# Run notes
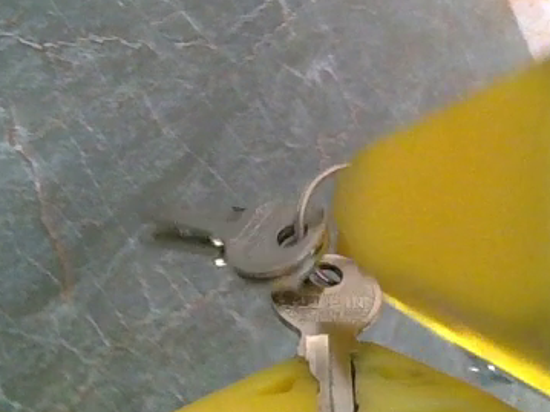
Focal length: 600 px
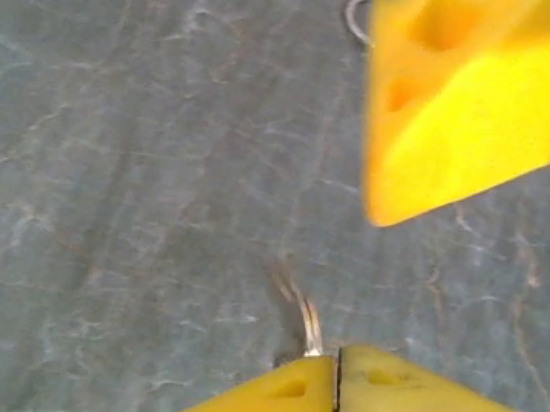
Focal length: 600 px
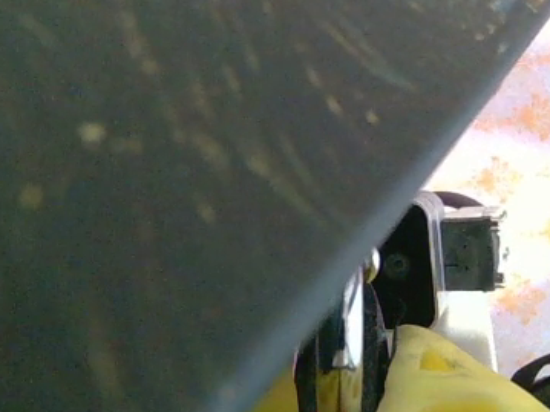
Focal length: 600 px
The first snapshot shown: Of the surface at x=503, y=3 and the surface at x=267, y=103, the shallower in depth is the surface at x=267, y=103.
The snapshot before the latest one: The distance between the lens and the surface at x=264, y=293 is 29.0 cm.
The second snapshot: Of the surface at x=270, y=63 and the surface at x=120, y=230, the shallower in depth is the surface at x=120, y=230.
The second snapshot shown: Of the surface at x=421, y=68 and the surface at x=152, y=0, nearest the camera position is the surface at x=421, y=68.
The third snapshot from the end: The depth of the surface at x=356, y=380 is 7.9 cm.
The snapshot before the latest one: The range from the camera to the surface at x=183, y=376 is 26.6 cm.
